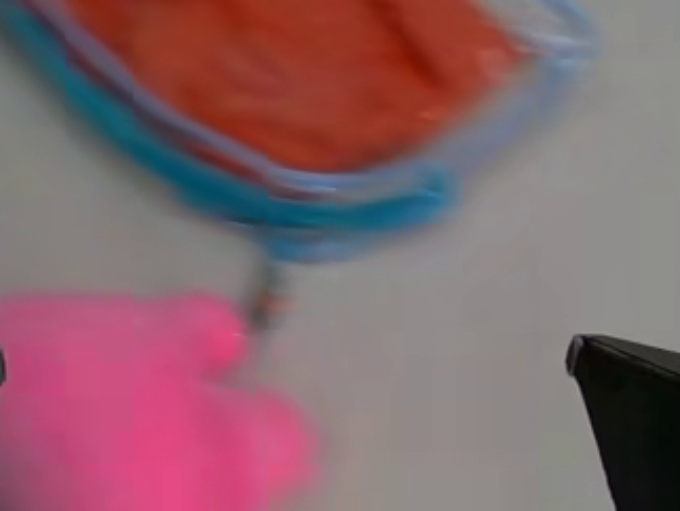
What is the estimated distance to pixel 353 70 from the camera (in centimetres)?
34.4

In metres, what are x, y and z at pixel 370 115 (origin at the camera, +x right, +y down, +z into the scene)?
(0.011, -0.055, 0.333)

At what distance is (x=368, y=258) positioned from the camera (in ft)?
1.016

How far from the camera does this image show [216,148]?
0.303 m

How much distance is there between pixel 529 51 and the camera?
1.257ft

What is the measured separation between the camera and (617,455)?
0.095 m

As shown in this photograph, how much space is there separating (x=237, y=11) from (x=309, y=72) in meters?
0.041

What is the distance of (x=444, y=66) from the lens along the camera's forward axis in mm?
351

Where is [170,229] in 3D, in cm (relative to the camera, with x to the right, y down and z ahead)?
(-6.3, -1.0, 30.4)

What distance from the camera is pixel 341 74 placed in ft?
1.121

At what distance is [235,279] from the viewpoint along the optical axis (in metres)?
0.293

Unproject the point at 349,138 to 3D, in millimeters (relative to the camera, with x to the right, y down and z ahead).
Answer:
(3, -45, 325)

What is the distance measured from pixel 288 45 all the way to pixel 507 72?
9.6 centimetres

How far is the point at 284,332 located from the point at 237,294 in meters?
0.021

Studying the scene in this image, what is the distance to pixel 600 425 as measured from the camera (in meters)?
0.100
